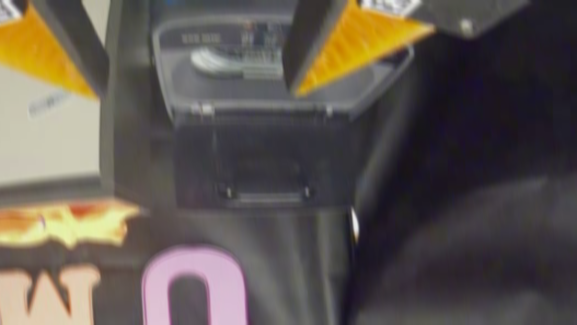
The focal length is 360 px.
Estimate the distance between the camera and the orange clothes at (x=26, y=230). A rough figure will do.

Somewhere near 12 in.

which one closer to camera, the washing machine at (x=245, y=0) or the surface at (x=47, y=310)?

The washing machine at (x=245, y=0).

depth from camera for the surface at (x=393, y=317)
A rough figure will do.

Roughly 25 in from the viewpoint.

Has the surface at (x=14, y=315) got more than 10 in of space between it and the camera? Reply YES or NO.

YES

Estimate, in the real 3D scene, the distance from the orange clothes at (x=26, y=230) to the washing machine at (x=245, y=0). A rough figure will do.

roughly 17 in

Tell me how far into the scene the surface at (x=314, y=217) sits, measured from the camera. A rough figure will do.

35 in, roughly.

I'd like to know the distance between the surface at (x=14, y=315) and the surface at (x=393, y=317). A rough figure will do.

36 in or so.

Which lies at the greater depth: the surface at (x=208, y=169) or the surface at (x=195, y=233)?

Farther: the surface at (x=195, y=233)

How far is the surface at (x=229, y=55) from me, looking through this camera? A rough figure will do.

Looks like 26 in.

